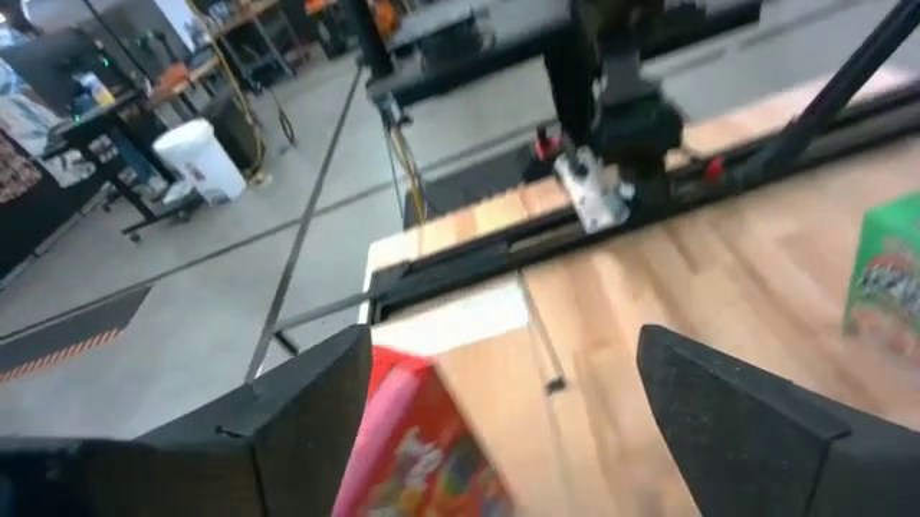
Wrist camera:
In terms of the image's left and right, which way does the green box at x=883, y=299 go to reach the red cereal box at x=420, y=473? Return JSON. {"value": "left"}
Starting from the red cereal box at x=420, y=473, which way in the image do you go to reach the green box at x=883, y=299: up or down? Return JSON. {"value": "up"}
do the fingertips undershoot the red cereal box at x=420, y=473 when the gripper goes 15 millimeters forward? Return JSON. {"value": true}
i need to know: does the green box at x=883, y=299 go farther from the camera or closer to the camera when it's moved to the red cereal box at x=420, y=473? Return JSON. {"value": "closer"}
